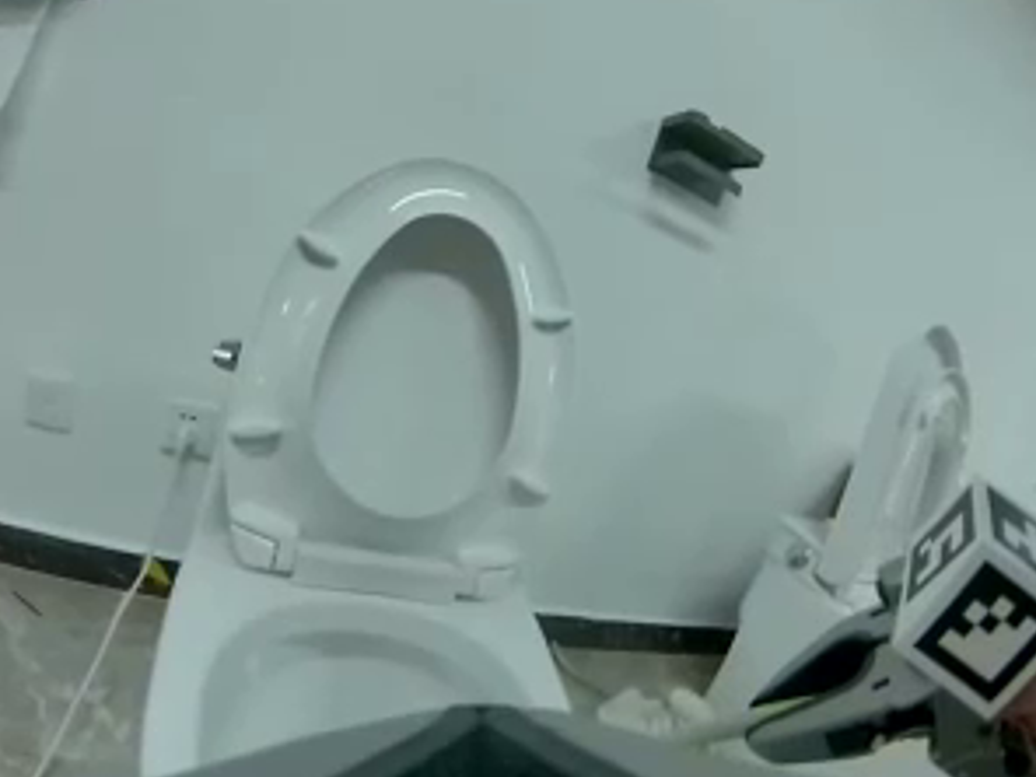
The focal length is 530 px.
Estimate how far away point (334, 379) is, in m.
0.54
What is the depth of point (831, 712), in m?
0.24
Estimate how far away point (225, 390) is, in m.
0.82
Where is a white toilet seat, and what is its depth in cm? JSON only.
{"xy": [393, 418], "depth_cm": 57.4}
